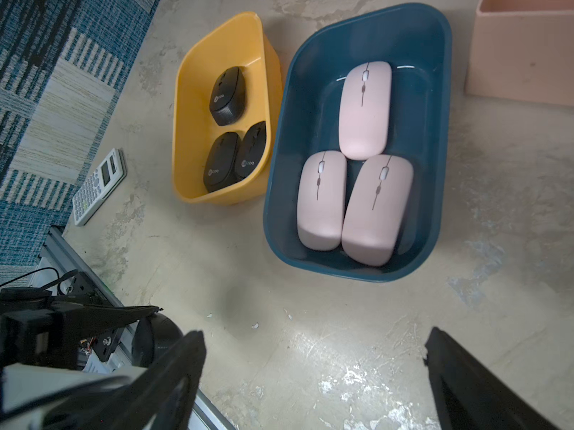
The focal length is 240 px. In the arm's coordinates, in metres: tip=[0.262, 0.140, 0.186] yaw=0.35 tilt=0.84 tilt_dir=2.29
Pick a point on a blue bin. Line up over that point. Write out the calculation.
Blue bin: pixel (401, 34)
Spot straight below the gripper: (379, 317)
Gap right in the picture ≈ 0.051 m
Gap up in the picture ≈ 0.258 m
Picture right, in the arm's axes = (cos(yaw), sin(yaw)) = (cos(0.35), sin(0.35)) = (0.939, 0.343)
Picture up, in the arm's axes = (-sin(yaw), cos(yaw)) = (-0.343, 0.939)
Move = gap right · picture right + gap up · picture up = 0.051 · (0.939, 0.343) + 0.258 · (-0.343, 0.939) = (-0.041, 0.260) m
Target = tip + move = (0.262, 0.140) + (-0.041, 0.260) = (0.221, 0.400) m
Length of the move = √((-0.041)² + 0.260²) = 0.263 m
Lined up before the move (within 0.02 m)? 0.263 ≥ 0.02, so no
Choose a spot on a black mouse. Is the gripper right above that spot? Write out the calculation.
Black mouse: pixel (229, 94)
Spot straight below the gripper: (379, 317)
Gap right in the picture ≈ -0.196 m
Gap up in the picture ≈ 0.292 m
Picture right, in the arm's axes = (cos(yaw), sin(yaw)) = (cos(0.35), sin(0.35)) = (0.939, 0.343)
Picture up, in the arm's axes = (-sin(yaw), cos(yaw)) = (-0.343, 0.939)
Move = gap right · picture right + gap up · picture up = -0.196 · (0.939, 0.343) + 0.292 · (-0.343, 0.939) = (-0.284, 0.207) m
Target = tip + move = (0.262, 0.140) + (-0.284, 0.207) = (-0.022, 0.347) m
Length of the move = √((-0.284)² + 0.207²) = 0.351 m
Lined up (within 0.02 m)? 0.351 ≥ 0.02, so no
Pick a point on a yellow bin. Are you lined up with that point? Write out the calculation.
Yellow bin: pixel (236, 45)
Spot straight below the gripper: (379, 317)
Gap right in the picture ≈ -0.179 m
Gap up in the picture ≈ 0.360 m
Picture right, in the arm's axes = (cos(yaw), sin(yaw)) = (cos(0.35), sin(0.35)) = (0.939, 0.343)
Picture up, in the arm's axes = (-sin(yaw), cos(yaw)) = (-0.343, 0.939)
Move = gap right · picture right + gap up · picture up = -0.179 · (0.939, 0.343) + 0.360 · (-0.343, 0.939) = (-0.292, 0.277) m
Target = tip + move = (0.262, 0.140) + (-0.292, 0.277) = (-0.030, 0.417) m
Length of the move = √((-0.292)² + 0.277²) = 0.402 m
Lined up (within 0.02 m)? 0.402 ≥ 0.02, so no
